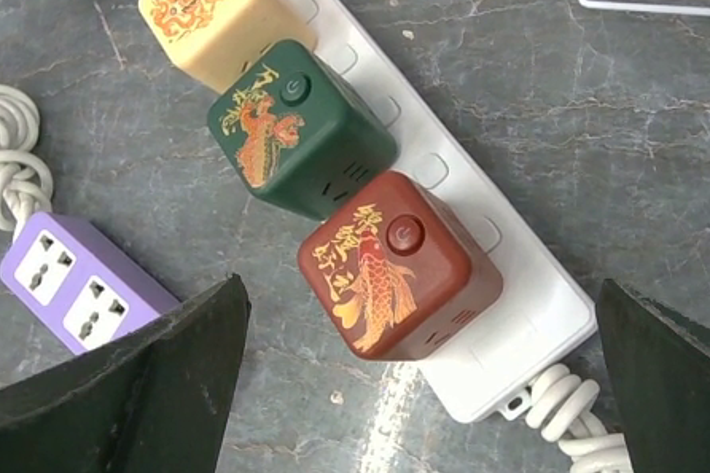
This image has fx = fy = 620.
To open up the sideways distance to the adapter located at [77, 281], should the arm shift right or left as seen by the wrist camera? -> right
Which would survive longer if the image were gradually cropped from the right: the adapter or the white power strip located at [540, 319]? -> the adapter
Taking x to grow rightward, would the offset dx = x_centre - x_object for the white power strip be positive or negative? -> negative
